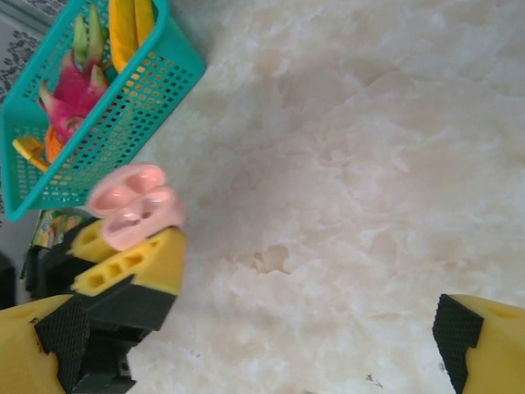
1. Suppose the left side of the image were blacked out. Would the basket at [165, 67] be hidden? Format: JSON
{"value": "yes"}
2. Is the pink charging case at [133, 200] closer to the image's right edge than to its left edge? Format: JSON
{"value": "no"}
